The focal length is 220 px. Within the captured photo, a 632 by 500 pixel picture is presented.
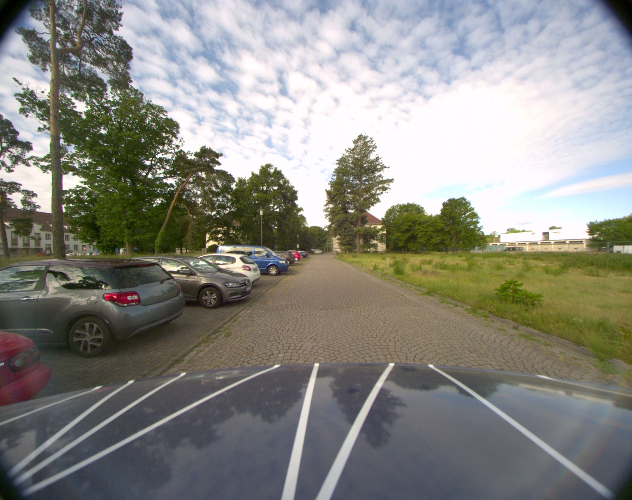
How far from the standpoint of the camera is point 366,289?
9421mm

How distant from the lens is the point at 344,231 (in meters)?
55.5

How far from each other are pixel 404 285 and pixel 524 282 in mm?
5450

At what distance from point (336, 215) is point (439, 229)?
2283 cm

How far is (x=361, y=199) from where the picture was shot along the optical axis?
5468 centimetres

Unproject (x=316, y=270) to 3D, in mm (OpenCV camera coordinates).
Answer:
(-69, 1485, 17915)

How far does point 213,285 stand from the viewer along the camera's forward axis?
20.2 ft

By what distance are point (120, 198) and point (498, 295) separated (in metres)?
42.2

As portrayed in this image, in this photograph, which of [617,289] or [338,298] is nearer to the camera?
[338,298]

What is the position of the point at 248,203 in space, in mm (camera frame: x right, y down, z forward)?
(-20272, -14422, 64955)

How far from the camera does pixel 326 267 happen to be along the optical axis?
68.7 feet

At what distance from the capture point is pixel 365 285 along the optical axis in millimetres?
10515

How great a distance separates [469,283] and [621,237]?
403ft

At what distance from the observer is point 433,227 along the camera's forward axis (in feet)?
170

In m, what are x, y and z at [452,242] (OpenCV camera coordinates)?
(26.25, -2.03, 43.00)

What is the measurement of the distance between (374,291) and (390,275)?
4.81 metres

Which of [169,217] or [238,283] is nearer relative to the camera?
[238,283]

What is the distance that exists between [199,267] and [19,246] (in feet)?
367

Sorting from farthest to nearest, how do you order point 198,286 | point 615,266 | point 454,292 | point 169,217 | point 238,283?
point 169,217 → point 615,266 → point 454,292 → point 238,283 → point 198,286

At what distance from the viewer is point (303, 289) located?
9.48 meters

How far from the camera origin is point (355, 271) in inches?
705

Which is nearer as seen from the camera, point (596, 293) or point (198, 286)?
point (198, 286)

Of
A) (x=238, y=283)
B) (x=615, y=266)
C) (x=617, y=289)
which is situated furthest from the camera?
(x=615, y=266)
